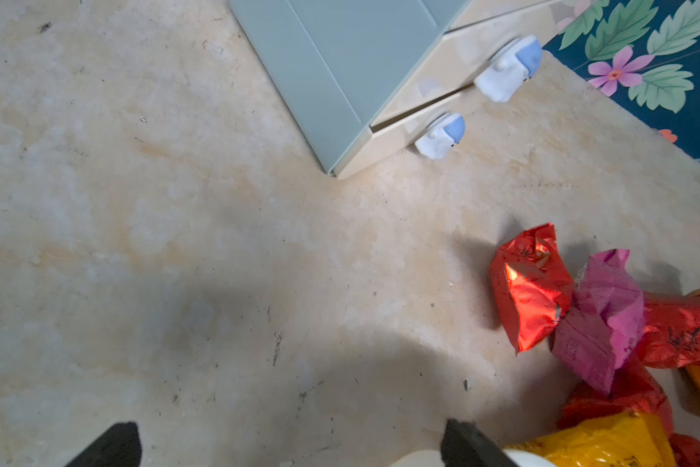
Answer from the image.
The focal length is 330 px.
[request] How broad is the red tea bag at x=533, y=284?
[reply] about 5.0 centimetres
